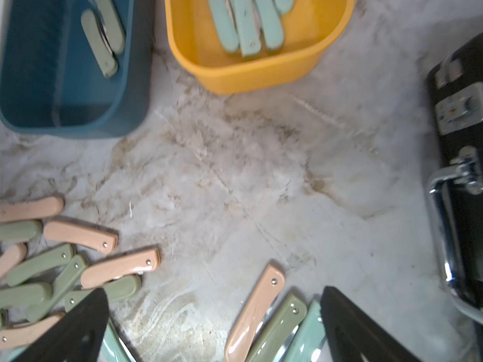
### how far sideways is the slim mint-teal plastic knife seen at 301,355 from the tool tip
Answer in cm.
right by 7.9

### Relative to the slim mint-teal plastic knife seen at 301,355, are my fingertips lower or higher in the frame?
higher

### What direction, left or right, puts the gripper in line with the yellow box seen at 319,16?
right

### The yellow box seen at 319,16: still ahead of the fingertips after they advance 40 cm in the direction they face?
no

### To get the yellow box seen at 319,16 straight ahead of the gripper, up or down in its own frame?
up

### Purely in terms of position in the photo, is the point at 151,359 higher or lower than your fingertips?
lower

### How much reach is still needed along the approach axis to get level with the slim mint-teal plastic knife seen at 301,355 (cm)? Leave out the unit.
5.0

